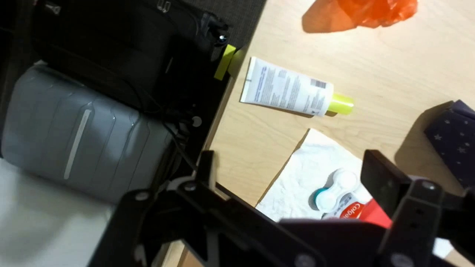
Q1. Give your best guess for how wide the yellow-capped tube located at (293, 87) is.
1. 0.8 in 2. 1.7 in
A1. 2. 1.7 in

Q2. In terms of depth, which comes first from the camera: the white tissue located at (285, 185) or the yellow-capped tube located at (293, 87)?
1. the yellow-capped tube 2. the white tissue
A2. 1. the yellow-capped tube

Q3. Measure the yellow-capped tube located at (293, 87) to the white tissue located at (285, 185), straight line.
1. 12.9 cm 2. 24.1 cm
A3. 1. 12.9 cm

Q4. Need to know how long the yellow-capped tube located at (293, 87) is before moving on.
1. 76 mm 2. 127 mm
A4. 2. 127 mm

